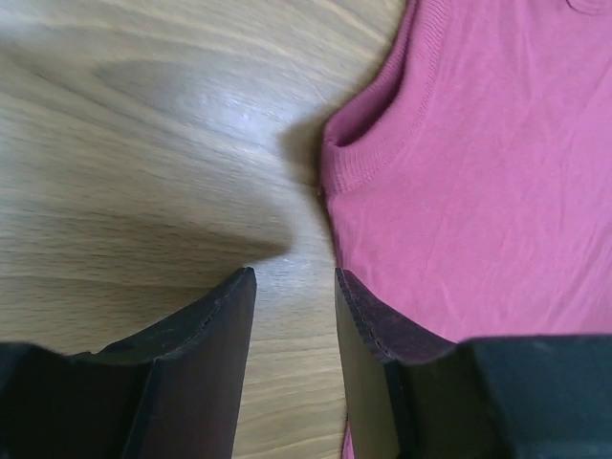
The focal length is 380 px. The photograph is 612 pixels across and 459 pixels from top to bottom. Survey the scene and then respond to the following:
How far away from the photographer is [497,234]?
0.781 ft

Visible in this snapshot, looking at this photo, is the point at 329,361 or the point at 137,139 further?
the point at 329,361

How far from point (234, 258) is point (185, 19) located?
0.083 metres

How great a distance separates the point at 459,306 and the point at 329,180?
14.4 cm

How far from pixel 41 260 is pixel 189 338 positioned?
0.066 metres

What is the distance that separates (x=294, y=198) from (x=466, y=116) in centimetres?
10.2

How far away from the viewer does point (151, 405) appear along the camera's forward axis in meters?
0.055

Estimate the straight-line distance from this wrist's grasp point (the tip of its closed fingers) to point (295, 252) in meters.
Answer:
0.014

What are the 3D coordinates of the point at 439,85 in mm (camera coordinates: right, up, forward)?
(60, 69, 171)

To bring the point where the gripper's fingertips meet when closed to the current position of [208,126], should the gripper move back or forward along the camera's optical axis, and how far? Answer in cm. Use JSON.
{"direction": "back", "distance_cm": 2.4}

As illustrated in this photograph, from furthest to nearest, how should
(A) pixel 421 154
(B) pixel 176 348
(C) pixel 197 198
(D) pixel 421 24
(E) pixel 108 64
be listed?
1. (A) pixel 421 154
2. (D) pixel 421 24
3. (C) pixel 197 198
4. (E) pixel 108 64
5. (B) pixel 176 348

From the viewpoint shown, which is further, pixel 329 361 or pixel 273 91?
pixel 329 361

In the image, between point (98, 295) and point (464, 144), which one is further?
point (464, 144)

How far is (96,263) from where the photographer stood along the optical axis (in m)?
0.121

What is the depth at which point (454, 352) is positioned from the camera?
1.51 inches

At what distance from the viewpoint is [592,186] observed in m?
0.284

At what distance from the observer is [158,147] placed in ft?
0.392

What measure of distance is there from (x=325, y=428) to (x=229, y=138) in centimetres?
17.2

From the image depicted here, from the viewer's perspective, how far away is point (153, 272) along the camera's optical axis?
0.132 m

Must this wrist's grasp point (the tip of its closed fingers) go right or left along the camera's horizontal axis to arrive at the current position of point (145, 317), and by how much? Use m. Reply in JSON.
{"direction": "left", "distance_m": 0.054}

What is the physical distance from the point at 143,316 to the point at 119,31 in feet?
0.304

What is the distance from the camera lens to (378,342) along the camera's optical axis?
75 mm

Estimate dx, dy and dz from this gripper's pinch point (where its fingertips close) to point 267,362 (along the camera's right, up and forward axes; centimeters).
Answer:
(-1.3, -4.3, 2.5)

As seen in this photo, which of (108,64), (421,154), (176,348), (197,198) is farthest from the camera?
(421,154)

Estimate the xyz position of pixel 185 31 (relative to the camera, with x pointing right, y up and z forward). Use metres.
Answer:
(-0.037, 0.062, 0.112)

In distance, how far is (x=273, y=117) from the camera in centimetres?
13.6

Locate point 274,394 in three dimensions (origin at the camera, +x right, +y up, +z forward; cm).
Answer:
(-1.7, -7.9, 18.4)
